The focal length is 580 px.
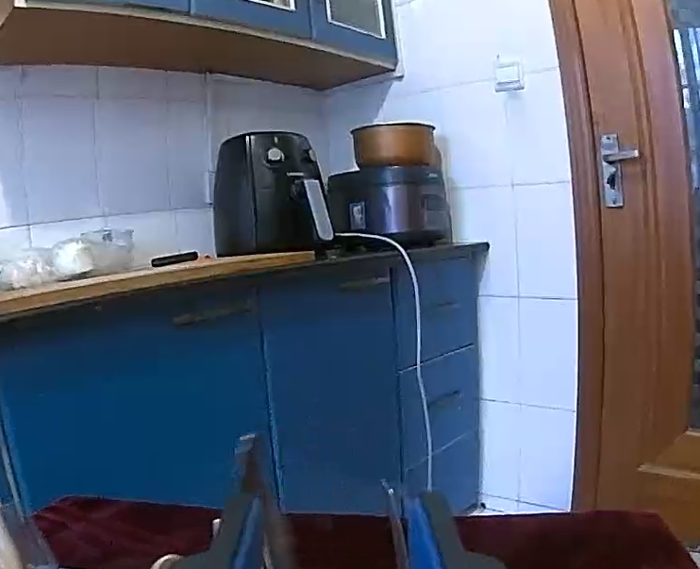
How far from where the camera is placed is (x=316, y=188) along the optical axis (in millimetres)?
1254

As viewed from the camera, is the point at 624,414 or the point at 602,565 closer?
the point at 602,565

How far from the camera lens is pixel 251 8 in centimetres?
120.9

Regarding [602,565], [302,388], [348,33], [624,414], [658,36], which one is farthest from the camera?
[348,33]

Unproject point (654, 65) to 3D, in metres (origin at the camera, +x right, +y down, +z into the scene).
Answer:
(0.730, -0.552, 1.195)

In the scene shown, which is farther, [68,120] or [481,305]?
[481,305]

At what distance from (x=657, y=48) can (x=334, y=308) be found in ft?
3.287

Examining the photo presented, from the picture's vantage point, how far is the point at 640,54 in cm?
121.0

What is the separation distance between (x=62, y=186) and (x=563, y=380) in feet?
4.366

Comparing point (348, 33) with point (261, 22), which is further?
point (348, 33)

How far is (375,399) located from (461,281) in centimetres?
44.9

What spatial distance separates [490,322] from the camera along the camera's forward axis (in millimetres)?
1565

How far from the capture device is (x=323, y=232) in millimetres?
1237

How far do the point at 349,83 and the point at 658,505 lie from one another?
4.987 ft

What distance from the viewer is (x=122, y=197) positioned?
4.282ft

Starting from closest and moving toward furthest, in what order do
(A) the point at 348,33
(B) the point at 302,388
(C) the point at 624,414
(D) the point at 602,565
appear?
(D) the point at 602,565 → (B) the point at 302,388 → (C) the point at 624,414 → (A) the point at 348,33

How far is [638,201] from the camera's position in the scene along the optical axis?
1270 millimetres

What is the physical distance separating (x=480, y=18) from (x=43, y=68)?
1127mm

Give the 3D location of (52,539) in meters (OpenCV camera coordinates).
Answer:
(-0.269, 0.222, 0.434)

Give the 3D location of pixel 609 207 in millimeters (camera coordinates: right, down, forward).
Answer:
(635, -204, 1315)

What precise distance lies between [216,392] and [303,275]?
27.2cm

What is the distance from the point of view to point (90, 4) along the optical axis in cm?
91.7

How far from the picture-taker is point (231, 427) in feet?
3.033
